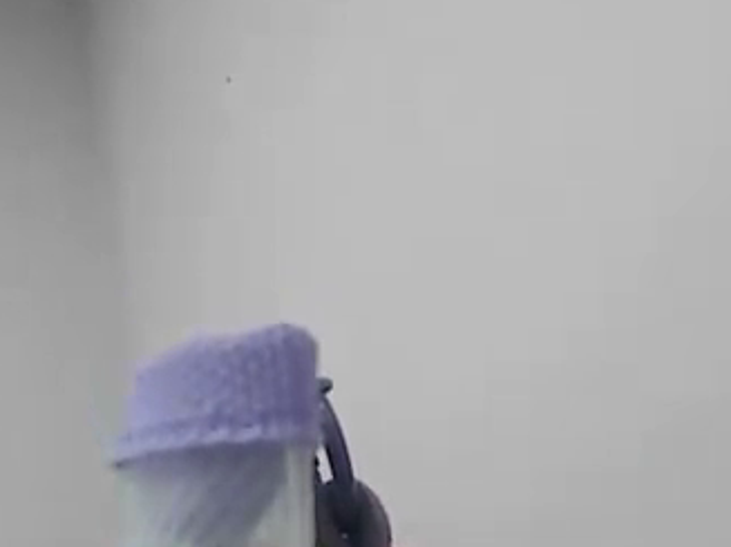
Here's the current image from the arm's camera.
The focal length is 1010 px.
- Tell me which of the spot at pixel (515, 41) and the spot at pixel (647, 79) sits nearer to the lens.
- the spot at pixel (647, 79)
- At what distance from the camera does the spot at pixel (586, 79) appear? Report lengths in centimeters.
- 98.6 centimetres
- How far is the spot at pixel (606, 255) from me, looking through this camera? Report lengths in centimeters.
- 96.5 centimetres
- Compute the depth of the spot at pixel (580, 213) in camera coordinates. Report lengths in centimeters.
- 99.3 centimetres
